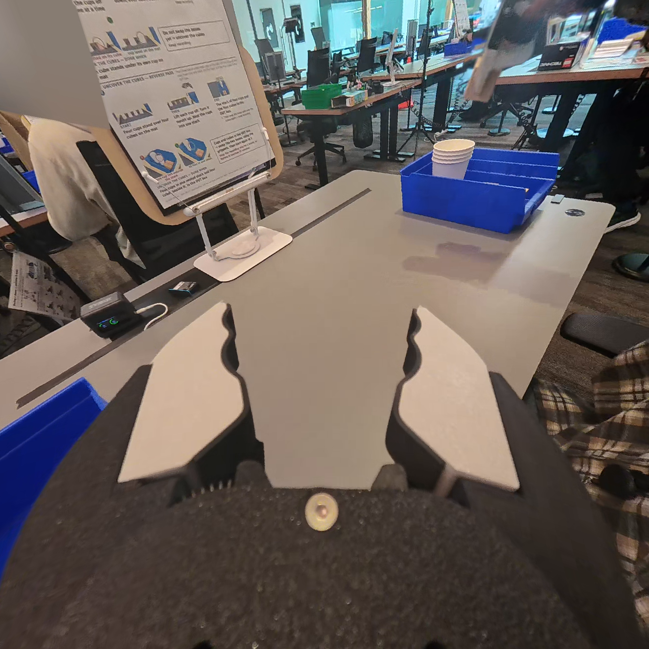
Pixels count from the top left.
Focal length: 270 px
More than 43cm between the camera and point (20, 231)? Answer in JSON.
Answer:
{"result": true}
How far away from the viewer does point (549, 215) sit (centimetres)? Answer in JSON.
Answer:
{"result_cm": 62.8}
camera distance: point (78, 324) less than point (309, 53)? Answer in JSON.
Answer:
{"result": true}
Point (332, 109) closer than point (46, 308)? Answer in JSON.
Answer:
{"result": false}
